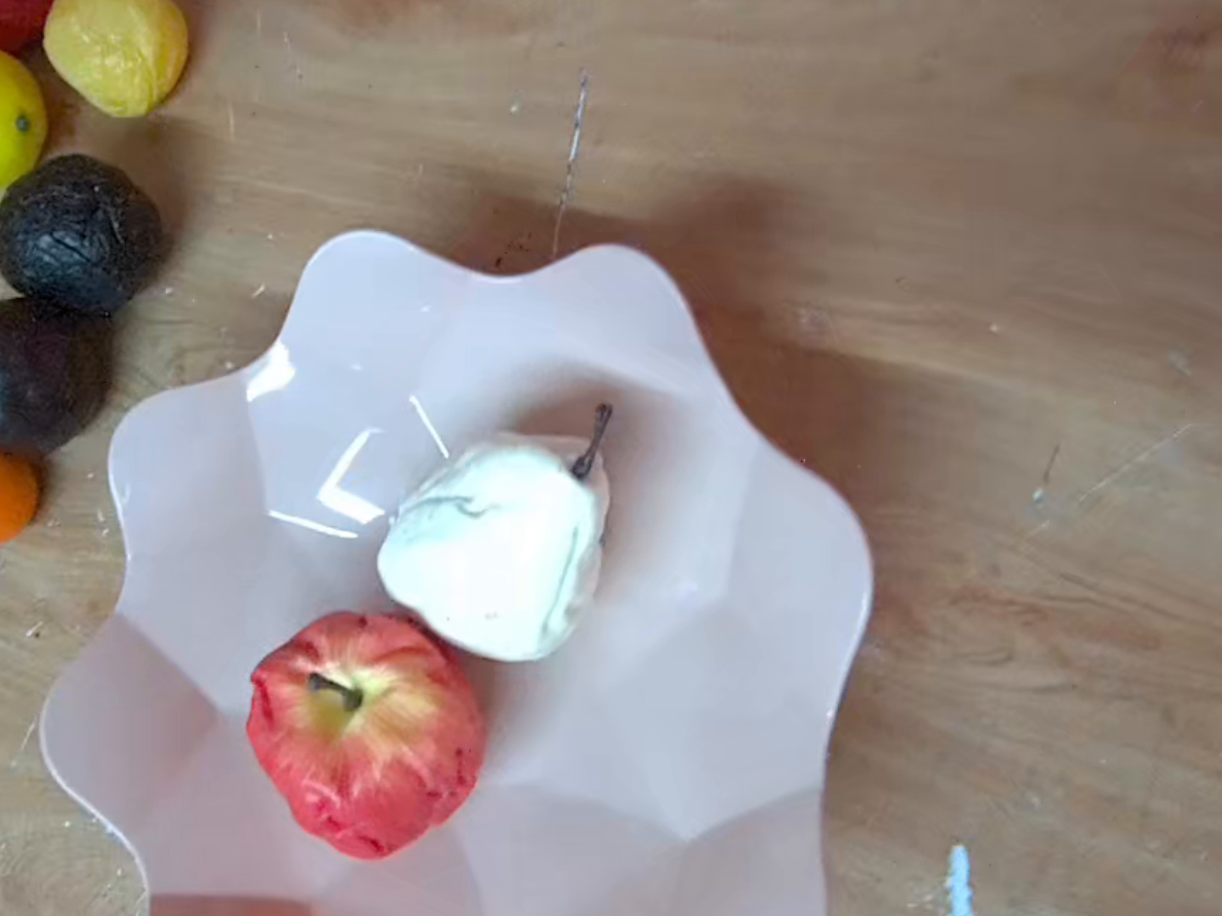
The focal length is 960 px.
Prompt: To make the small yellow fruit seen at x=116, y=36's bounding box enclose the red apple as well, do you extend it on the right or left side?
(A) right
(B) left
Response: A

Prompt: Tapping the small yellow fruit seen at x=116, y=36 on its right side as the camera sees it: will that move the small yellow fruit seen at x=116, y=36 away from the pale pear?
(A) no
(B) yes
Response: B

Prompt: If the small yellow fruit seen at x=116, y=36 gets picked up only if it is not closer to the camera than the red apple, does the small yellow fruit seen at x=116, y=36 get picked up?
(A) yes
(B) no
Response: A

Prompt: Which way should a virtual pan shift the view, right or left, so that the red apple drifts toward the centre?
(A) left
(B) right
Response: A

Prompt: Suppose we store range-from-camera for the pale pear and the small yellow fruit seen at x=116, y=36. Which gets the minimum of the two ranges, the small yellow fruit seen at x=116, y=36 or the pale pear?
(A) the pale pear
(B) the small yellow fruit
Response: A

